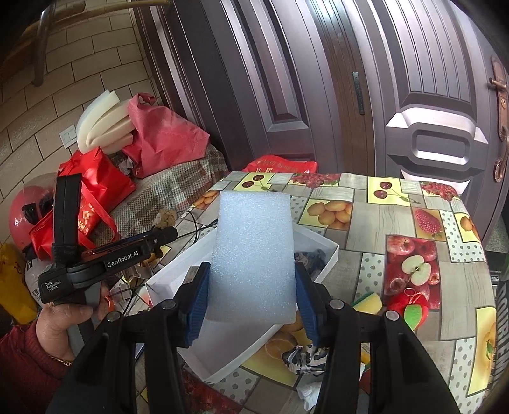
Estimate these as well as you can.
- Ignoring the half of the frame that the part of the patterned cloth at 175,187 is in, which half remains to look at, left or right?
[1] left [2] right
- [2] right
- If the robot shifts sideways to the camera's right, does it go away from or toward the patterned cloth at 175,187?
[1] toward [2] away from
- [2] away from
